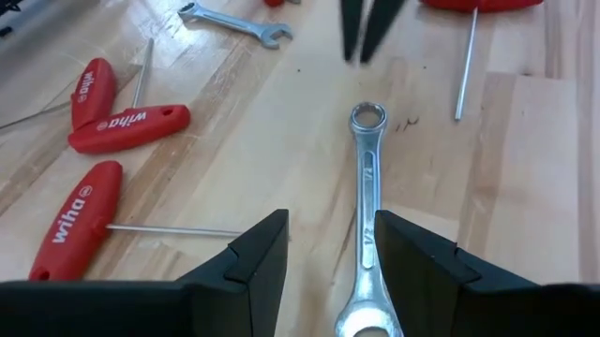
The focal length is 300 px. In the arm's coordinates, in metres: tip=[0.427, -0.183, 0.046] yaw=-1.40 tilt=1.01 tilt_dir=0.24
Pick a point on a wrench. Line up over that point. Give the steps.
Wrench: at (367, 314)
Where the gripper would land: (334, 261)
Gap right in the image ≈ 0.012 m
Gap up in the image ≈ -0.022 m
Image right, in the arm's axes = (cos(yaw), sin(yaw)) = (cos(-1.40), sin(-1.40)) = (0.170, -0.985)
Image up, in the arm's axes = (-sin(yaw), cos(yaw)) = (0.985, 0.170)
Move = gap right * image right + gap up * image up = 0.012 * (0.170, -0.985) + (-0.022) * (0.985, 0.170) = (-0.020, -0.016) m
New position = tip + move = (0.427, -0.183) + (-0.020, -0.016) = (0.407, -0.199) m
Distance to move = sqrt((-0.020)^2 + (-0.016)^2) = 0.026 m
Lined up before moving (within 0.02 m)? 0.026 >= 0.02, so no
